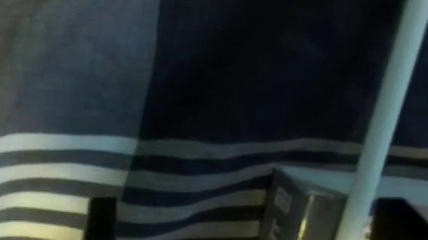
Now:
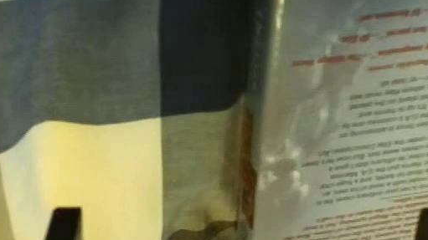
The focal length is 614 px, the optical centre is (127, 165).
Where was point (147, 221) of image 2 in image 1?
out of view
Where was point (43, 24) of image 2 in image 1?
out of view
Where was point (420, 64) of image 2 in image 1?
out of view
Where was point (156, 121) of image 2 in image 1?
out of view
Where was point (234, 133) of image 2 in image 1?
out of view
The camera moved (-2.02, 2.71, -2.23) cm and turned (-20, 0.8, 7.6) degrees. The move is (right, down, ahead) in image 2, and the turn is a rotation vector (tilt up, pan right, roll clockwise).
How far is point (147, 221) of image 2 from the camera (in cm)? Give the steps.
Same point in image 1: out of view, so can't triangulate
Estimated depth: about 29.1 cm
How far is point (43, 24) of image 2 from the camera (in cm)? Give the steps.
Same point in image 1: out of view, so can't triangulate
Estimated depth: about 22.6 cm
